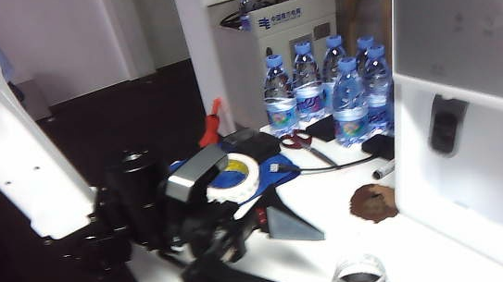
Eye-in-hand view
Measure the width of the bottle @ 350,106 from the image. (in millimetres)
I'd estimate 61 millimetres.
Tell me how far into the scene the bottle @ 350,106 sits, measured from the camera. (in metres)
Close to 0.795 metres.
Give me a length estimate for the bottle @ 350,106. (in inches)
Roughly 6.4 inches.
